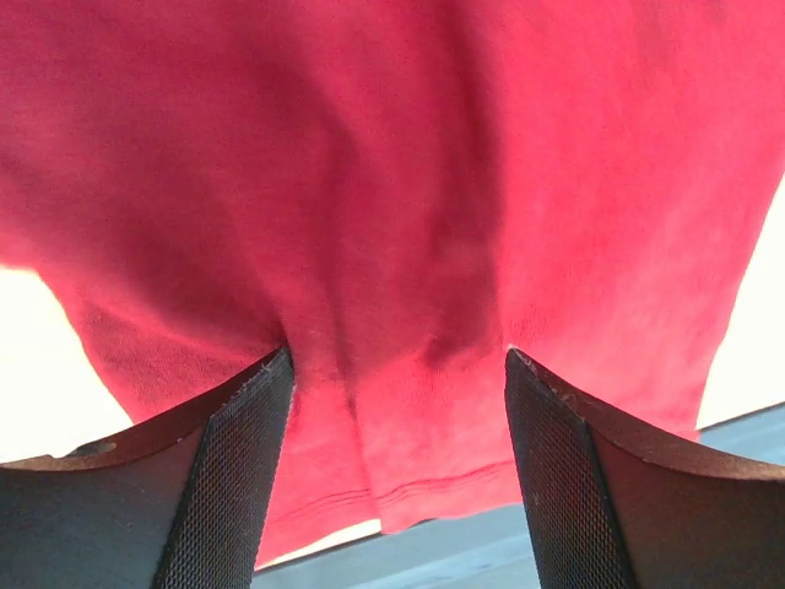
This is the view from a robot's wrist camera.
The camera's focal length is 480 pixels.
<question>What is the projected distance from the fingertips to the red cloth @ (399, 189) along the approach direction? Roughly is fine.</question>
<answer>0.02 m</answer>
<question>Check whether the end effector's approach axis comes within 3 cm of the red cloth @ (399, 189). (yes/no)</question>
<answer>no</answer>
